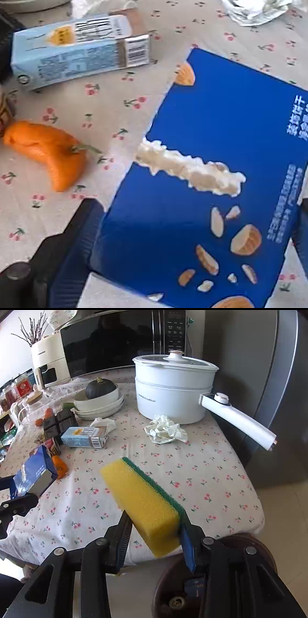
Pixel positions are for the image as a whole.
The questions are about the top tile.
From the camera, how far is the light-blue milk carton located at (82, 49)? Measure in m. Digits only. 0.25
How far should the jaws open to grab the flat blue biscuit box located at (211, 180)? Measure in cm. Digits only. 6
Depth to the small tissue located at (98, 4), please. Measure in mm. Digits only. 297
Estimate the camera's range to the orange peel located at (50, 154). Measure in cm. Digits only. 21
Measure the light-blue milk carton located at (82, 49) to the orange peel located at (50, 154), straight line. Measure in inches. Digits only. 4
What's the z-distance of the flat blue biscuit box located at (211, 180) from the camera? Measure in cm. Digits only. 11
